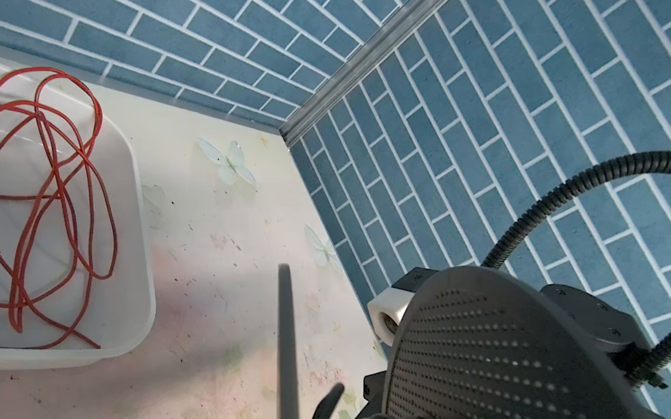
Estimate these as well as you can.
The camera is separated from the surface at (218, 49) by 62 cm.
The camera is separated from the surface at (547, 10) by 71 cm.
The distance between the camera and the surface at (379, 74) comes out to 84 cm.
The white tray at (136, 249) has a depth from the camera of 35 cm.
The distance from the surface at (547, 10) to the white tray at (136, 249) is 69 cm.
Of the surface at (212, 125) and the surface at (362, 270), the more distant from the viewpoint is the surface at (362, 270).
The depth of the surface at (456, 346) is 13 cm.
